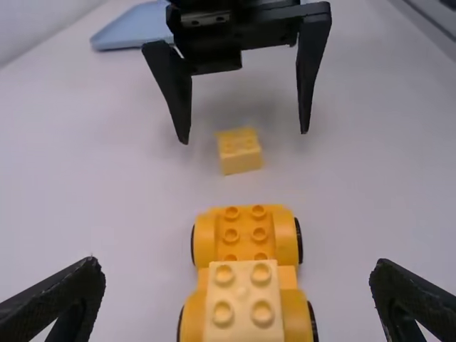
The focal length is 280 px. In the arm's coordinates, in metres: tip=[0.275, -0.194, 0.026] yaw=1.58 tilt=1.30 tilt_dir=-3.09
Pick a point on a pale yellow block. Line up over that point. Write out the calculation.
Pale yellow block: pixel (243, 294)
Going straight down, the gripper lands at: (246, 308)
Error right in the picture ≈ -0.001 m
Error up in the picture ≈ 0.006 m
Picture right, in the arm's axes = (cos(yaw), sin(yaw)) = (cos(1.58), sin(1.58)) = (-0.009, 1.000)
Picture up, in the arm's axes = (-sin(yaw), cos(yaw)) = (-1.000, -0.009)
Move = error right × picture right + error up × picture up = -0.001 × (-0.009, 1.000) + 0.006 × (-1.000, -0.009) = (-0.006, -0.001) m
Goal = tip + move = (0.275, -0.194) + (-0.006, -0.001) = (0.269, -0.195) m
Distance to move = √((-0.006)² + (-0.001)²) = 0.006 m
Lined up to begin with (within 0.02 m)? 0.006 < 0.02, so yes
